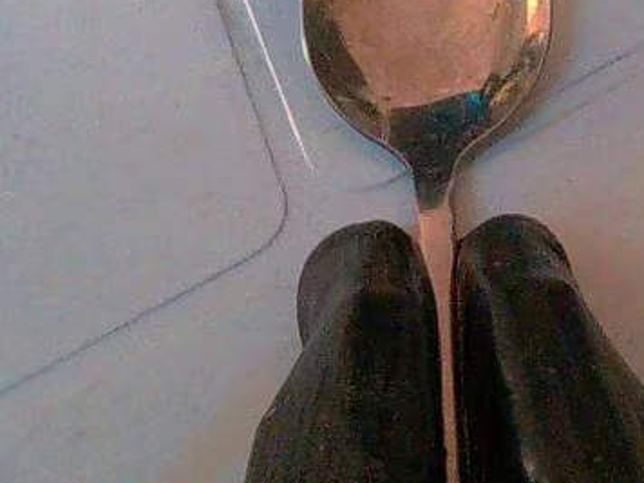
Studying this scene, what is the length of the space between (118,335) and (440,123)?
0.059 metres

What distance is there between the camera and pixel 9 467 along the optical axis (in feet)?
0.344

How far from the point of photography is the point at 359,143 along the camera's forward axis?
12.2cm

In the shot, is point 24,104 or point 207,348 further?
point 24,104

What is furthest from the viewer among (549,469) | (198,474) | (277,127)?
(277,127)

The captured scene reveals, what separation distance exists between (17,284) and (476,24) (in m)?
0.085

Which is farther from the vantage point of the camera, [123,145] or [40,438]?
[123,145]

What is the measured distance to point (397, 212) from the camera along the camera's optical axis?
115mm

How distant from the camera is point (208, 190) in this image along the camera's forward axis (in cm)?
11.8

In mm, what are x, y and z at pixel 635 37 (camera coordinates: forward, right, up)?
(117, 53, 34)

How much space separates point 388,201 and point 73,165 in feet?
0.176

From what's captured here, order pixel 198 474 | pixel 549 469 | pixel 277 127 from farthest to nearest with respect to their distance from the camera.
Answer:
pixel 277 127 > pixel 198 474 > pixel 549 469

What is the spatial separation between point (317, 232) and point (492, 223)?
0.027m

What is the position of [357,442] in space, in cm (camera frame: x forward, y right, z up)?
(6.1, 0.3, -1.7)

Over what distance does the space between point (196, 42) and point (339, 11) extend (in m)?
0.027

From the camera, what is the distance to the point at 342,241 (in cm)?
9.9

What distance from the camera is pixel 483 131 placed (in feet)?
0.384

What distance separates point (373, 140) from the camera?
12.0 centimetres

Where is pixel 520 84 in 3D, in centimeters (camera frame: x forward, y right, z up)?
(11.8, 3.3, 2.6)

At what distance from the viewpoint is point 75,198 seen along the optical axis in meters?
0.124

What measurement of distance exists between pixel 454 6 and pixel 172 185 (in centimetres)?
5.5

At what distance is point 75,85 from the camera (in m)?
0.135

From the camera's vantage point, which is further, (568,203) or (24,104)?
(24,104)
